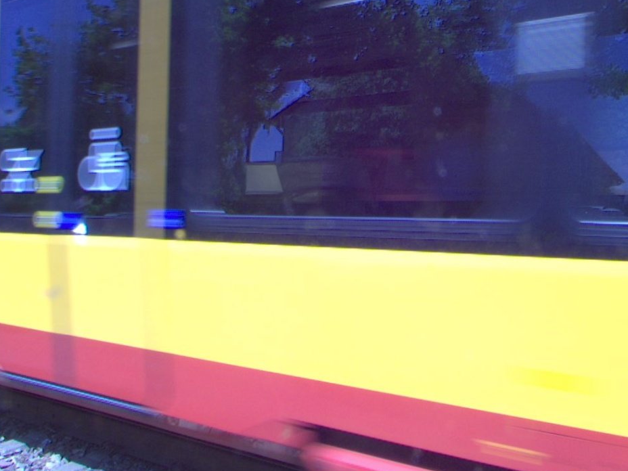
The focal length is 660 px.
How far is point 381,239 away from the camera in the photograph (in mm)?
2350

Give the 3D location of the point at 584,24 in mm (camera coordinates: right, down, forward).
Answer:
(1785, -1334, 4153)

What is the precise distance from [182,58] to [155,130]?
25.9 inches

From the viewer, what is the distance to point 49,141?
370 centimetres

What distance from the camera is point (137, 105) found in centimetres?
323

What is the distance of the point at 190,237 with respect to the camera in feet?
9.79

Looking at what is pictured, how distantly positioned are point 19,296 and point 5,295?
0.17 m

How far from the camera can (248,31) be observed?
5.45 metres

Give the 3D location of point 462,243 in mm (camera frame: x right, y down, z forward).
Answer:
(491, 27, 2149)

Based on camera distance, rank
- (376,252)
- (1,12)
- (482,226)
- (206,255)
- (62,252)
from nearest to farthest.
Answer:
1. (482,226)
2. (376,252)
3. (206,255)
4. (62,252)
5. (1,12)

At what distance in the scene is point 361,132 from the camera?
17.0 feet

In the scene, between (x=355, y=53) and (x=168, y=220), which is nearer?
(x=168, y=220)

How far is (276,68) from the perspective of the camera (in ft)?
19.2

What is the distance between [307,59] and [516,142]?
3.75 meters

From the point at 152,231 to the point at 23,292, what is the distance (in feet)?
3.74

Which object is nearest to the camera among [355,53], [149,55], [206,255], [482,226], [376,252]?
[482,226]

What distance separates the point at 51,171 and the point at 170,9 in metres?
1.10

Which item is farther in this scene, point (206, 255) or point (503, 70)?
point (206, 255)

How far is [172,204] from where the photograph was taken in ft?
10.2

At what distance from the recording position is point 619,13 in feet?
12.7

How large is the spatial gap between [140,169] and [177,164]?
0.55 meters

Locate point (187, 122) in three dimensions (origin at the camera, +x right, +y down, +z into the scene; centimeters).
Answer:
(-70, -61, 379)

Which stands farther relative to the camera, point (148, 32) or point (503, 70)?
point (148, 32)
